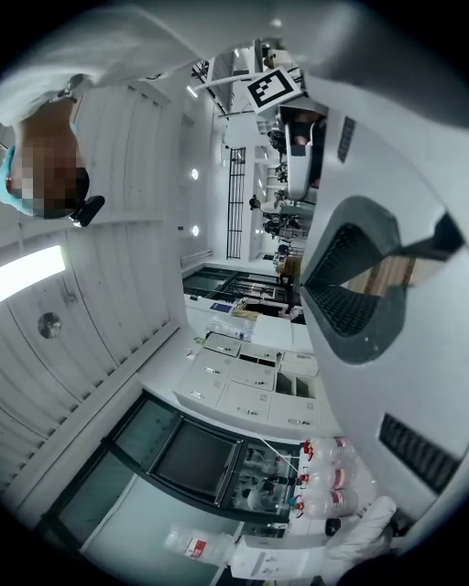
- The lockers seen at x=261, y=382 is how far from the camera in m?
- ~1.22 m
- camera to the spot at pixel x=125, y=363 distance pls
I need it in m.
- ~1.55 m
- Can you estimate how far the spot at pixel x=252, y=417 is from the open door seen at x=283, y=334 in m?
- ~1.06 m
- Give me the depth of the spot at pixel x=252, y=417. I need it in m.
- ~0.92 m
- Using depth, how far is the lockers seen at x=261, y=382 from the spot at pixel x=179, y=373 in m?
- ~1.15 m
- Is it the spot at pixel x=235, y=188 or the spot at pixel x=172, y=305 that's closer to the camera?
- the spot at pixel x=172, y=305
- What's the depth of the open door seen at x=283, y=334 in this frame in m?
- ~1.72 m
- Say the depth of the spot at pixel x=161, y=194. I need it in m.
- ~1.62 m
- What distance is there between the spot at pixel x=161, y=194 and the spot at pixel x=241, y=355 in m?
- ~2.43 m
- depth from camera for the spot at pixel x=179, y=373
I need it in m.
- ~1.69 m
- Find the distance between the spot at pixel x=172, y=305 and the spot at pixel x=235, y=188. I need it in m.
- ~5.23 m
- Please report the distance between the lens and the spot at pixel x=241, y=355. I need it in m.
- ~1.54 m
